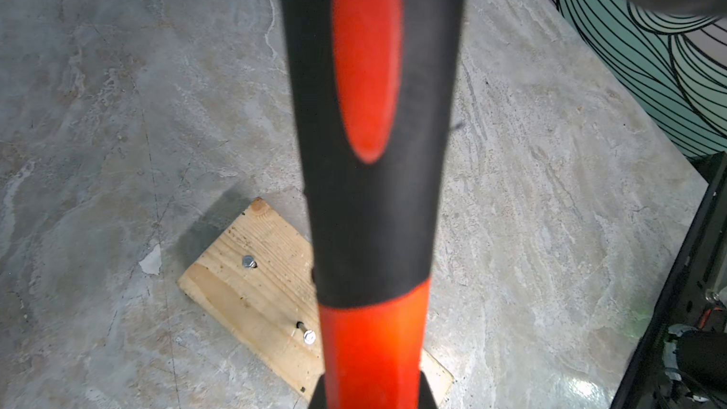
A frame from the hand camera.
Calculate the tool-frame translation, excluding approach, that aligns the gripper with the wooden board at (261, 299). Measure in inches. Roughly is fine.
left 3 in; down 3 in

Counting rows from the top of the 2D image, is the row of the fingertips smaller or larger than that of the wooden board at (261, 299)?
larger

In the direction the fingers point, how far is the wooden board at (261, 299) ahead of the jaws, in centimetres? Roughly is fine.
around 11 cm

